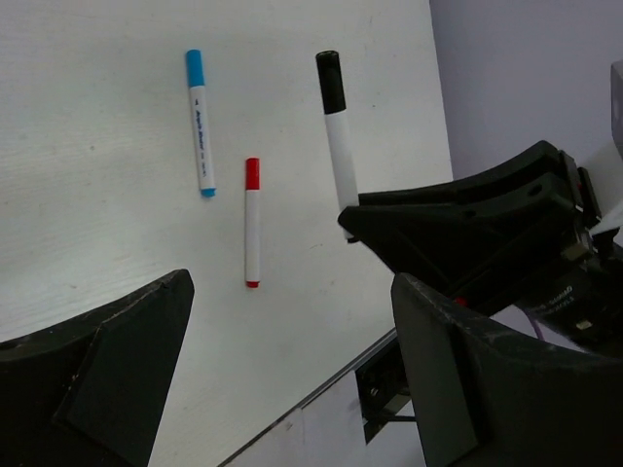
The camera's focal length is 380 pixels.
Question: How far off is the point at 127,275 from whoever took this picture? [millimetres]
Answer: 291 mm

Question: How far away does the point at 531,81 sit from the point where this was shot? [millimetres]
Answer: 575 mm

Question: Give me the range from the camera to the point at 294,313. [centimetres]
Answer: 40.8 cm

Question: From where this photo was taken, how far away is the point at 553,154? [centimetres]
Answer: 19.4 cm

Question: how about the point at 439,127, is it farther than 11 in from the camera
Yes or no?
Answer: Yes

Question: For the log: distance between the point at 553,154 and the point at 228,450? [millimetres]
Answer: 352 mm

